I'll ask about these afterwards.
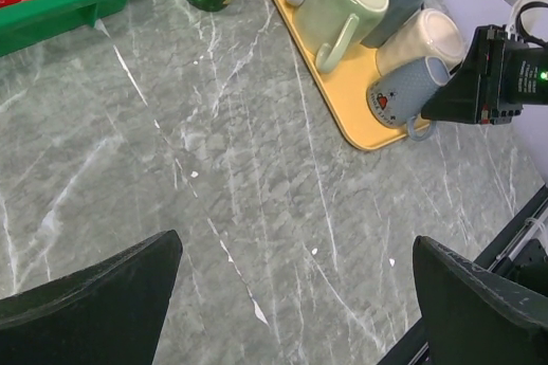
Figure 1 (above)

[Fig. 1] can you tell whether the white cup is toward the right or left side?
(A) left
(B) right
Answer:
B
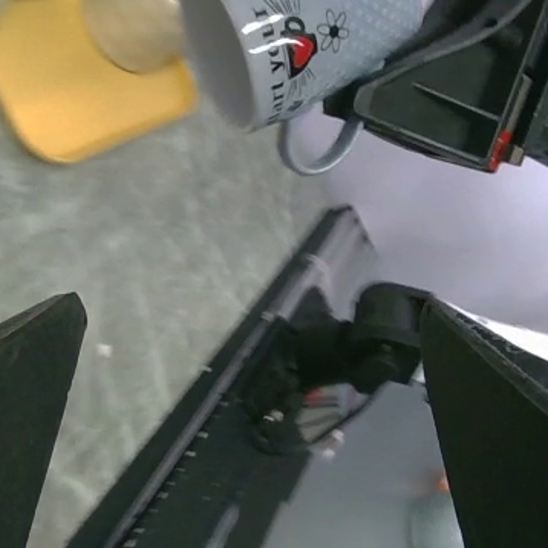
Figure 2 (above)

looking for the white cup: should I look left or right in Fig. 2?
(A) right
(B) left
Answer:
B
